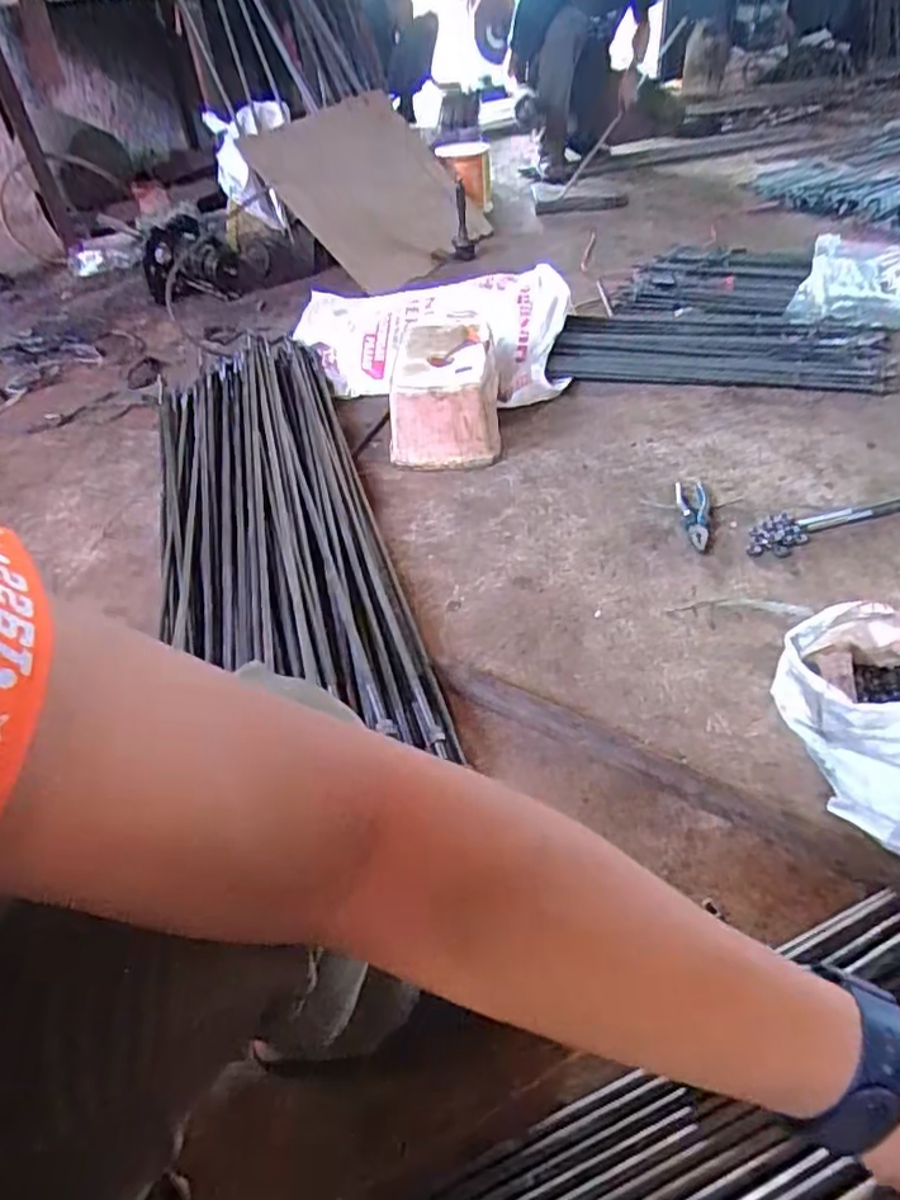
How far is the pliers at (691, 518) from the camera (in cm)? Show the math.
Opposite edges: (696, 481), (701, 554)
Actual size across the view ≈ 11.7 cm
Size in the image = sqrt((701 - 696)^2 + (554 - 481)^2) = 73 px
Focal length ≈ 710 px
Distance from the camera = focal length * actual size / size in the image = 710 * 11.7 / 73 = 113.8 cm
